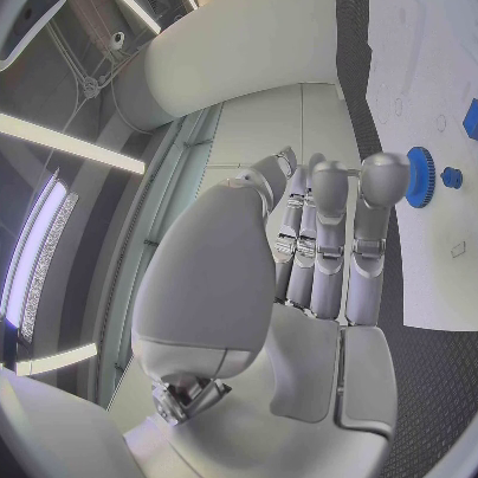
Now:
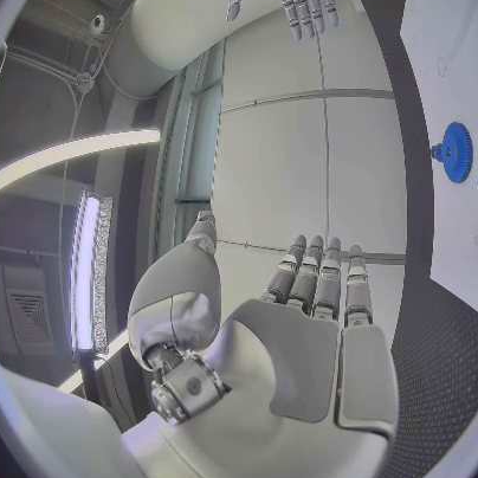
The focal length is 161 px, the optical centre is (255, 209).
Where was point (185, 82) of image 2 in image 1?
[180, 131]
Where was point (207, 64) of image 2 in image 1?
[204, 122]
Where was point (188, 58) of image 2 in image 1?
[187, 109]
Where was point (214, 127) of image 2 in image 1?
[198, 179]
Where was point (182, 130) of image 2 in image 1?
[167, 175]
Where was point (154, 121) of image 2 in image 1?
[143, 155]
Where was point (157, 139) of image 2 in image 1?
[142, 172]
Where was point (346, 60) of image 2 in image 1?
[326, 141]
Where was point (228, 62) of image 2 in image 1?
[222, 124]
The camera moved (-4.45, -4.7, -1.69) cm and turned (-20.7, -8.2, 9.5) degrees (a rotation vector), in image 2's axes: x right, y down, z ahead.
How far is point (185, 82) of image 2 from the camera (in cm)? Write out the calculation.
Match in image 1: (180, 131)
Lens distortion: too large to triangulate
Estimated depth ≈ 168.1 cm
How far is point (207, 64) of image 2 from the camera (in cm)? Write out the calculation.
Match in image 1: (204, 122)
Lens distortion: too large to triangulate
Estimated depth ≈ 174.4 cm
